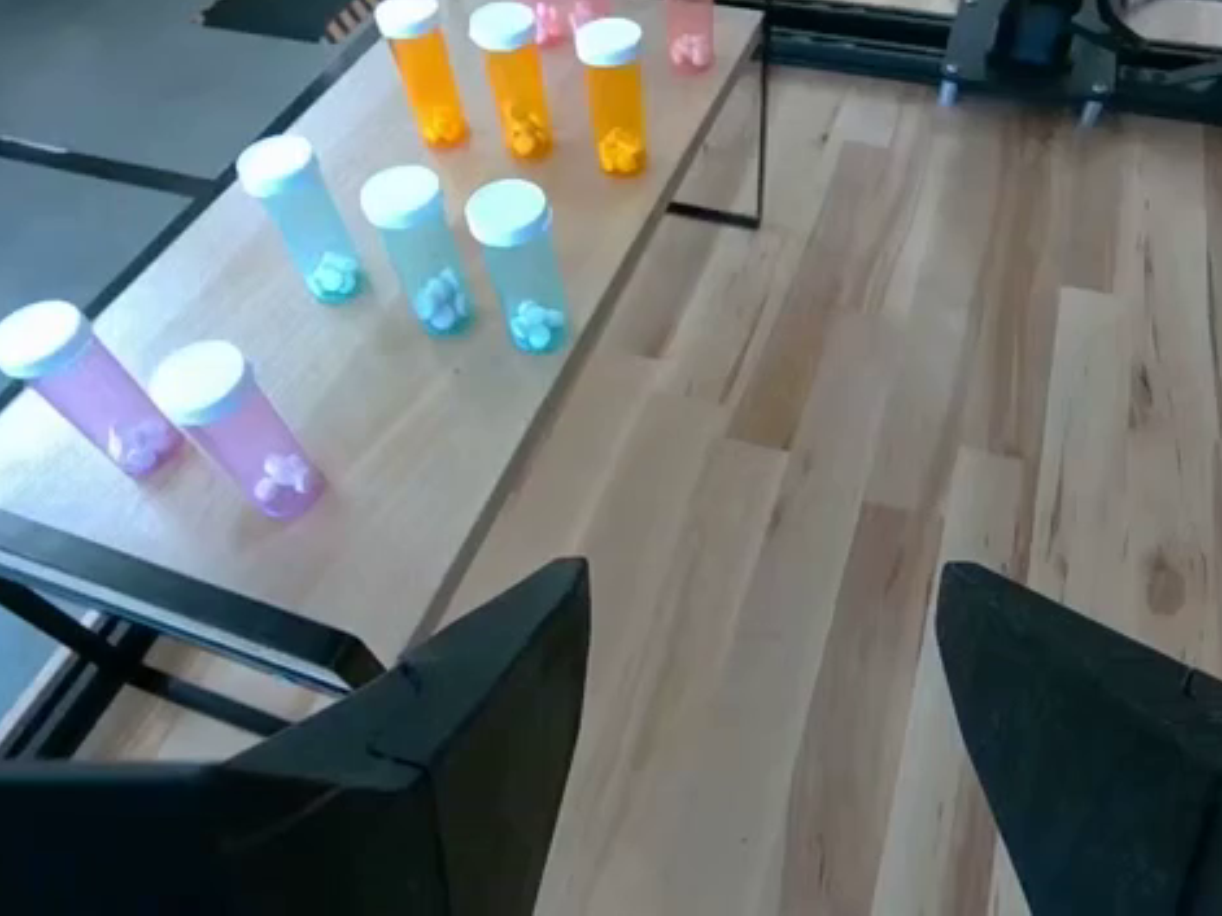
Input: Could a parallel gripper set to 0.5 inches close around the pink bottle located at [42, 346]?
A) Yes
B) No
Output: B
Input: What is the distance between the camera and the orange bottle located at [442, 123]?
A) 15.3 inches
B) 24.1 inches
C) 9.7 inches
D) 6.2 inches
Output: A
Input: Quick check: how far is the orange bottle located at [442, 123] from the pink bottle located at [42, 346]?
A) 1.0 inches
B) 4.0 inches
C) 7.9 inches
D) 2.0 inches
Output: C
